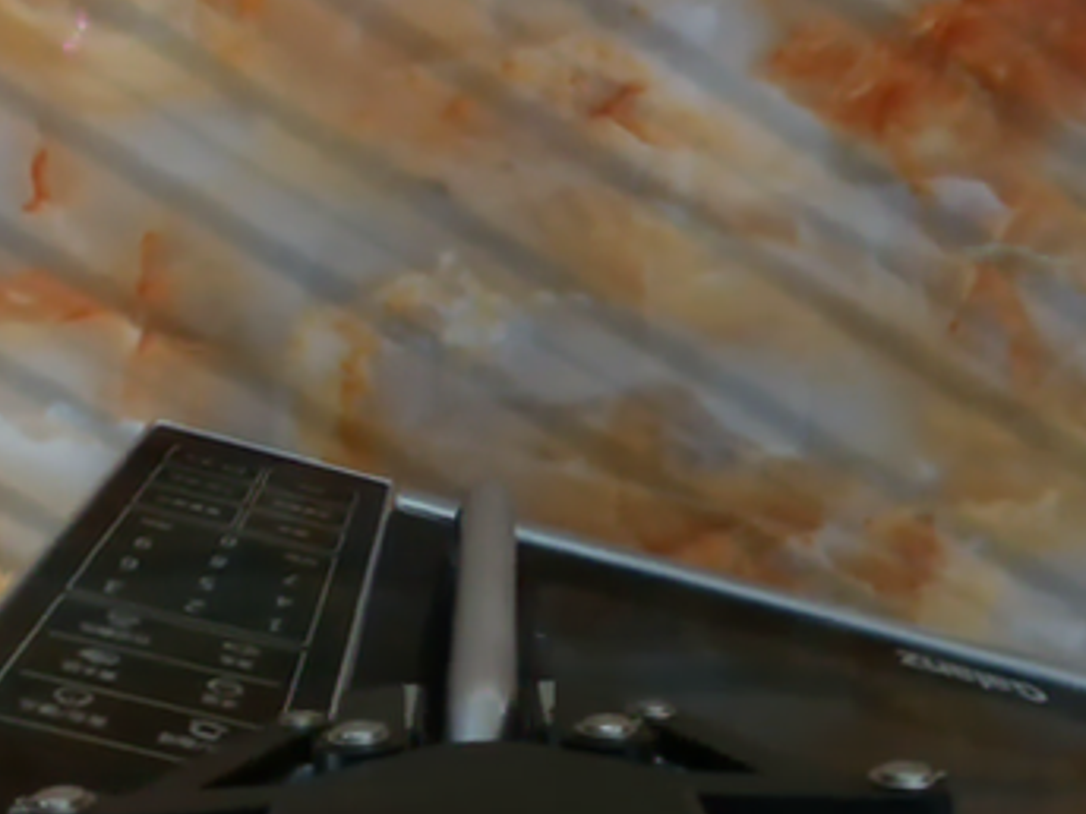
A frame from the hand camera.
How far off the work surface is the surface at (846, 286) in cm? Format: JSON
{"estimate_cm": 0.0}
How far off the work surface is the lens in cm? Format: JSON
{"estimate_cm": 45.0}
